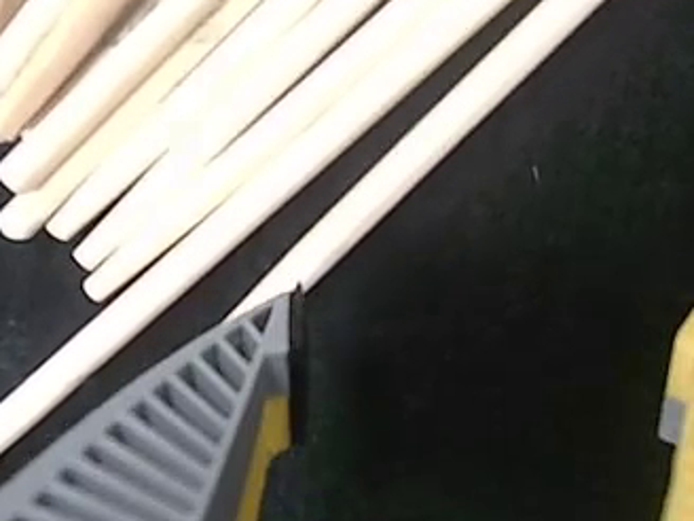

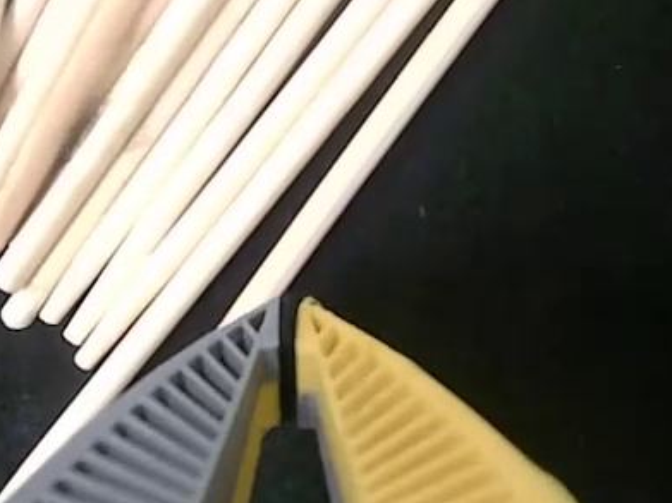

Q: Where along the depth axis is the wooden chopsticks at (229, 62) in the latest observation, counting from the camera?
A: 13.5 cm
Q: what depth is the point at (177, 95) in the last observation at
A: 13.6 cm
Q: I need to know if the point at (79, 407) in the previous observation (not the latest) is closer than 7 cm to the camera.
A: no
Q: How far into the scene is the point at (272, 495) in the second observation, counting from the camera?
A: 14.2 cm
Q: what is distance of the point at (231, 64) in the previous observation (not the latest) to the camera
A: 13.6 cm
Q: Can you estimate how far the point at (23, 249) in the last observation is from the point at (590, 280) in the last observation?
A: 9.8 cm
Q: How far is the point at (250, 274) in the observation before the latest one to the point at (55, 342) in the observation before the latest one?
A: 3.2 cm
